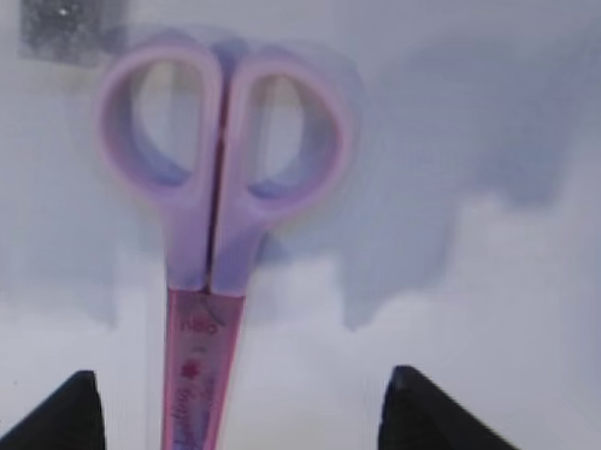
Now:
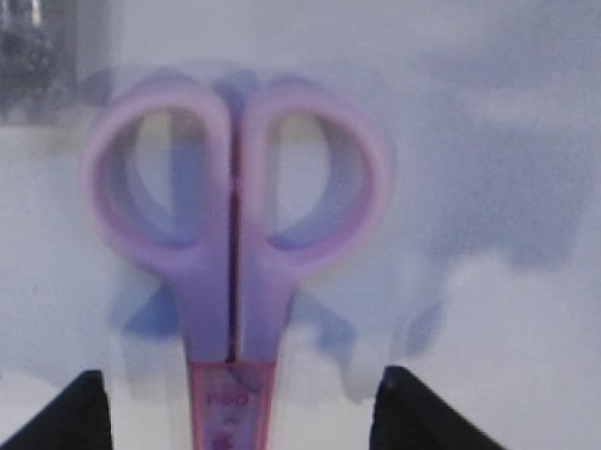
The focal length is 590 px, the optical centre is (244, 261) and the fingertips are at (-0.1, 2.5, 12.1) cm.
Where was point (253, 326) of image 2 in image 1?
[225, 262]
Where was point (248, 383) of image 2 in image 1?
[218, 315]
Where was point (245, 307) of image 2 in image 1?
[220, 244]
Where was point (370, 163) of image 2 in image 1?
[336, 128]
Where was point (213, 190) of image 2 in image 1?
[203, 137]
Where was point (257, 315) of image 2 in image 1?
[230, 253]
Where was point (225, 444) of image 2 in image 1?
[193, 370]
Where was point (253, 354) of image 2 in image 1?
[224, 288]
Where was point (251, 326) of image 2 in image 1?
[224, 262]
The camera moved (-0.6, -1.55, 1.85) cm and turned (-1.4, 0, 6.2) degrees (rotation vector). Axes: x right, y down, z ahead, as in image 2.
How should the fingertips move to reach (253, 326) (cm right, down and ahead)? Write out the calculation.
In image 1: (225, 262)
Lens distortion: small
With the camera's turn undone = (225, 262) rotated by (1.4, 0, -6.2) degrees = (224, 250)
Parallax in y = 250 − 326 = -76 px
Pixels from centre = 250 − 261 = -11 px
Depth = (focal length × move down − pixels from centre × move ahead) / parallax = (590 × (-1.55) − (-11) × 1.85) / (-76) = (-914.5 − (-20.35)) / (-76) = -894.15 / (-76) = 11.8 cm
Right of the camera = (x − centre x) × depth / focal length = (253 − 244) × 11.8 / 590 = 0.2 cm
Down from the camera = (y − centre y) × depth / focal length = (326 − 261) × 11.8 / 590 = 1.3 cm
Offset = (right, down, depth) − fingertips = (0.2, 1.3, 11.8) − (-0.1, 2.5, 12.1) = (0.3, -1.2, -0.3) cm
Between the fingers? maybe
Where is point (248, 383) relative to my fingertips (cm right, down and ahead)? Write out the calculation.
In image 1: (218, 315)
Lens distortion: small
With the camera's turn undone = (218, 315) rotated by (1.4, 0, -6.2) degrees = (223, 303)
Parallax in y = 303 − 383 = -80 px
Pixels from centre = 303 − 261 = 42 px
Depth = (focal length × move down − pixels from centre × move ahead) / parallax = (590 × (-1.55) − 42 × 1.85) / (-80) = (-914.5 − 77.7) / (-80) = -992.2 / (-80) = 12.4 cm
Right of the camera = (x − centre x) × depth / focal length = (248 − 244) × 12.4 / 590 = 0.1 cm
Down from the camera = (y − centre y) × depth / focal length = (383 − 261) × 12.4 / 590 = 2.6 cm
Offset = (right, down, depth) − fingertips = (0.1, 2.6, 12.4) − (-0.1, 2.5, 12.1) = (0.2, 0.1, 0.3) cm
Between the fingers? yes
